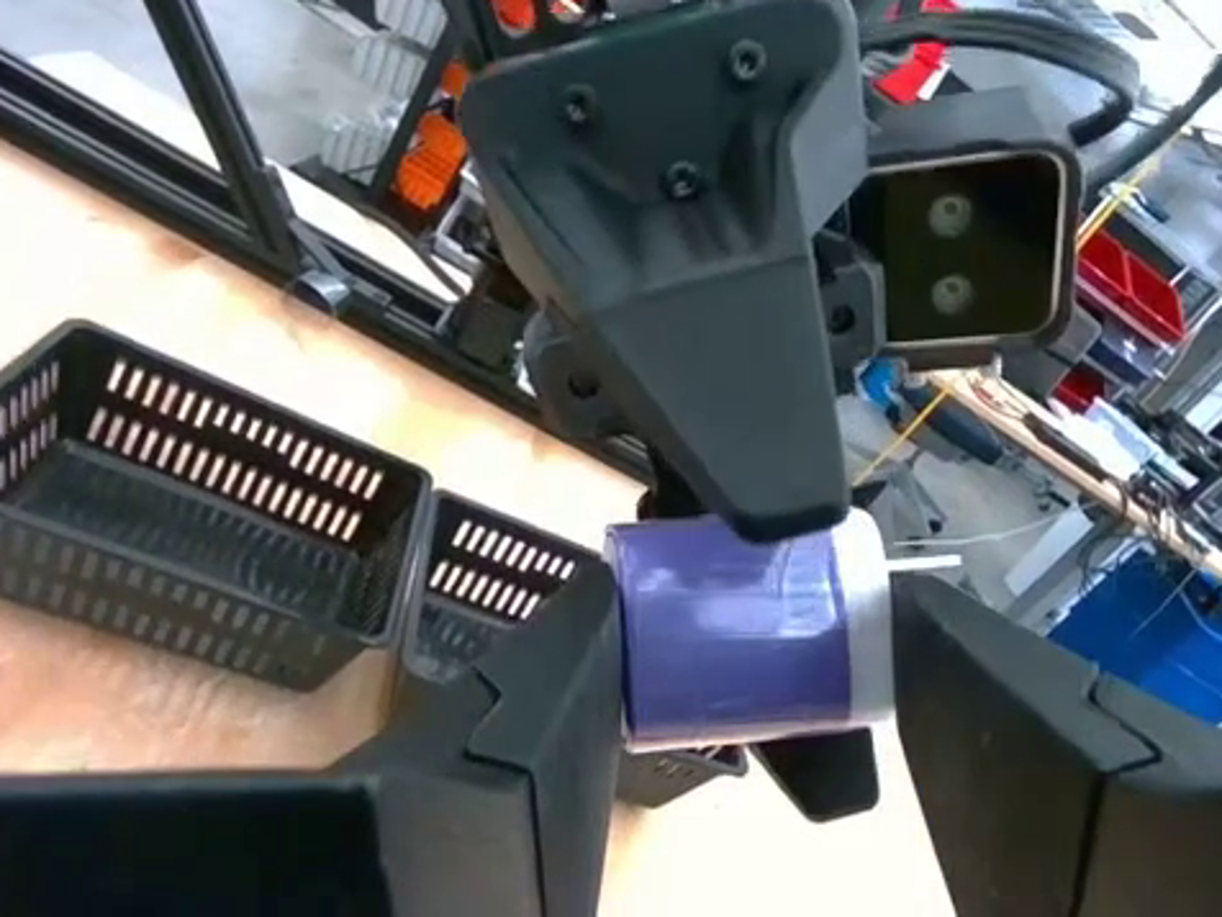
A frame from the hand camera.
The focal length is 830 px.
(1) Does the plug measure wider than 5 centimetres across? True or false?
Solution: False.
(2) Is the plug farther from the camera than the basket, or is it the other way around?
Solution: The basket.
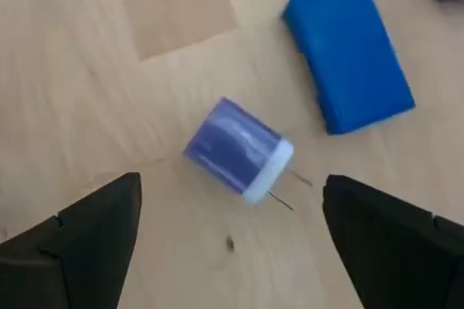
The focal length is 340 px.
(3) Does the purple round plug measure wider than 8 centimetres across? True or false?
Solution: False.
